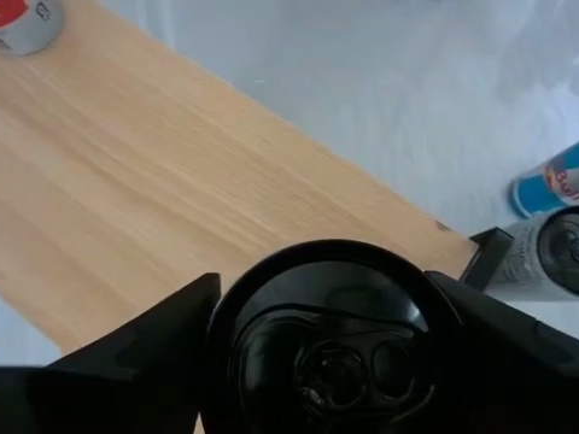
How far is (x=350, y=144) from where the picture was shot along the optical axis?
41.3 centimetres

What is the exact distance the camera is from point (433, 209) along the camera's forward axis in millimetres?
396

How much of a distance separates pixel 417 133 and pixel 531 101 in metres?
0.128

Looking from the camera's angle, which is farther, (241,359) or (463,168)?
(463,168)

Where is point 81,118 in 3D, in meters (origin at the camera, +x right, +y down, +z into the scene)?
(-0.141, -0.066, 0.259)

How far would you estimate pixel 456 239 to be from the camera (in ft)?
0.782

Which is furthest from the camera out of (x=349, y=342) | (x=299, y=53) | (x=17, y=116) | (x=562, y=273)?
(x=299, y=53)

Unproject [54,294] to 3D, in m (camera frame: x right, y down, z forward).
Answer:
(-0.143, 0.047, 0.232)

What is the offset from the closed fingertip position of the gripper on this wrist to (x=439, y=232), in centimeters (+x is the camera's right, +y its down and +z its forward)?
(8.4, -1.1, 13.0)

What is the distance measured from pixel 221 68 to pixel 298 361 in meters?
0.414

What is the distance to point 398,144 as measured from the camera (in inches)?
16.24

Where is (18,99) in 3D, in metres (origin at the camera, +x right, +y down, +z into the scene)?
(-0.187, -0.081, 0.262)

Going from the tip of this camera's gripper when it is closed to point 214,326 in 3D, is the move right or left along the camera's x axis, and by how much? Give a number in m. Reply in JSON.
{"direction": "left", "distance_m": 0.023}

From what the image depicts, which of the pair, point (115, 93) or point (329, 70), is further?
point (329, 70)

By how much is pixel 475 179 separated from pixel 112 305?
35.5cm

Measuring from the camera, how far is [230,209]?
0.799 feet

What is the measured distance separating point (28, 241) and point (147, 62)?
14.3cm

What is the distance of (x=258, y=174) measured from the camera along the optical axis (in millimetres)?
249

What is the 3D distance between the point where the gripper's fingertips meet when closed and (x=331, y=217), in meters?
0.135

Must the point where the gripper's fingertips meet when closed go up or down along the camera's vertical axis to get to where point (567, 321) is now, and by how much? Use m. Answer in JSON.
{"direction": "down", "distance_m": 0.078}

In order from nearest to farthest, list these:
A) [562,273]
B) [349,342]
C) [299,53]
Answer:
1. [349,342]
2. [562,273]
3. [299,53]

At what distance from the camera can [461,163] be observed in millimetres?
407

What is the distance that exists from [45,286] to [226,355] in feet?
0.670

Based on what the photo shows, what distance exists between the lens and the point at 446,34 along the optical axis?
0.443 metres

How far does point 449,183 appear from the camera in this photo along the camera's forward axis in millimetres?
402

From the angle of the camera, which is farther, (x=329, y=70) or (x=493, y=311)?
(x=329, y=70)

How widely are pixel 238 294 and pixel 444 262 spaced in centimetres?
18.2
